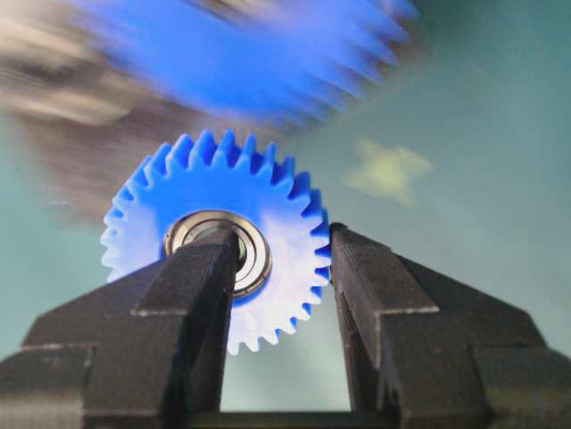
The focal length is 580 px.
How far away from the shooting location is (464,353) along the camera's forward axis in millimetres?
80

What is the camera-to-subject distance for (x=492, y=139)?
0.231 meters

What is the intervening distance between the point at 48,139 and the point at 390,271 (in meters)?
0.177

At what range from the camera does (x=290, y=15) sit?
0.165m

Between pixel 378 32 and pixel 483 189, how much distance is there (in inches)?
3.85

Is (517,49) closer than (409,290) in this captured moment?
No

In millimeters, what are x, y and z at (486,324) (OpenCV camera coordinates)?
(31, 15, 87)

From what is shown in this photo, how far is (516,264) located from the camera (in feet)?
0.817

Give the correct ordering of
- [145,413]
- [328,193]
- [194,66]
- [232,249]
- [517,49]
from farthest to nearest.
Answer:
[328,193] > [517,49] > [194,66] > [232,249] > [145,413]

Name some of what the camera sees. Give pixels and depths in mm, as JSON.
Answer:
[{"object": "teeth", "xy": [291, 177], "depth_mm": 146}]

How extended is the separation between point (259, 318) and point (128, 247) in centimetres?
4.1

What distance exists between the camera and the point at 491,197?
9.42 inches

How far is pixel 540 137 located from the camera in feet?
0.748

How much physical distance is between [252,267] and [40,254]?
15.7 centimetres

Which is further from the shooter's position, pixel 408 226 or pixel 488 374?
pixel 408 226

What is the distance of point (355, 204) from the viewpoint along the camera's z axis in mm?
247

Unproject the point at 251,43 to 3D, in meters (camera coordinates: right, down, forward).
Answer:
(-0.009, -0.053, 0.170)

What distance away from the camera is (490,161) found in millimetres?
234
